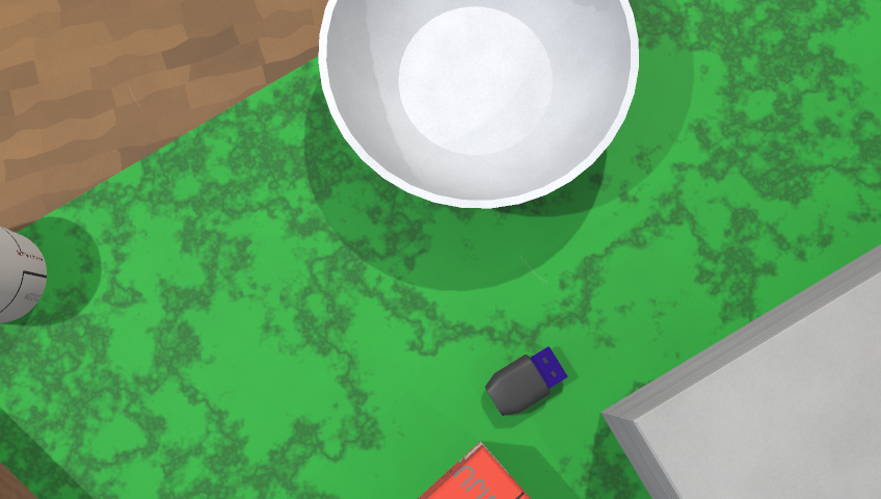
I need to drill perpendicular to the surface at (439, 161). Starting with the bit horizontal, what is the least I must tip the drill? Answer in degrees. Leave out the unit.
50
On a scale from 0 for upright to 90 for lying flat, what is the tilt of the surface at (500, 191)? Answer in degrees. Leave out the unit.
27
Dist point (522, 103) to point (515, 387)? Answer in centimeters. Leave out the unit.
11.5
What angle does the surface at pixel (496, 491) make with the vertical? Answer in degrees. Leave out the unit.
90
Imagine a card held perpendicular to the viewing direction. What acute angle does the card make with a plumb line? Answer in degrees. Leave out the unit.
82
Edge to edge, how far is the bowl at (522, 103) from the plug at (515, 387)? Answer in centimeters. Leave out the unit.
6.0
